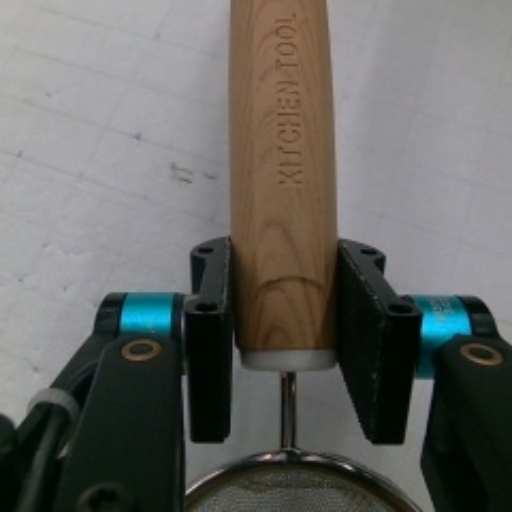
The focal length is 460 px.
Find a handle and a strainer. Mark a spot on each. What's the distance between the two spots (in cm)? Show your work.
Handle: pixel (280, 80), depth ≈ 10.3 cm
Strainer: pixel (291, 478), depth ≈ 8.9 cm
Difference in the image plane ≈ 8.2 cm
Depth difference = 10.3 − 8.9 = 1.4 cm
Distance = √(difference in the image plane² + depth difference²) = √(8.2² + 1.4²) = 8.3 cm
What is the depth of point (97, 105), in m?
0.161
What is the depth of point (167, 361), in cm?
6.8
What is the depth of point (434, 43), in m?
0.161
